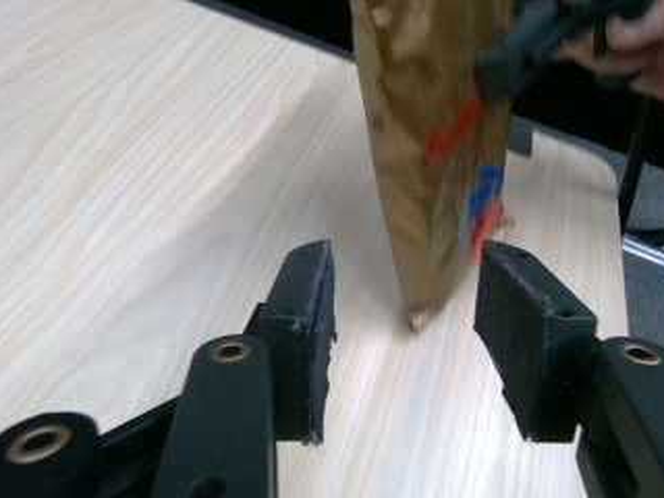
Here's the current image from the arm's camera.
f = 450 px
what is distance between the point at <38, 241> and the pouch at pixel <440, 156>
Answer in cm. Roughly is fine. 20
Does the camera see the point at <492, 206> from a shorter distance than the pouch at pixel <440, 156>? Nope
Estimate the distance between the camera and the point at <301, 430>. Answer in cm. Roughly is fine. 8
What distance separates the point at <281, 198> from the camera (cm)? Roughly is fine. 28
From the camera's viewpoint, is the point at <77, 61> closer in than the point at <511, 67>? Nope
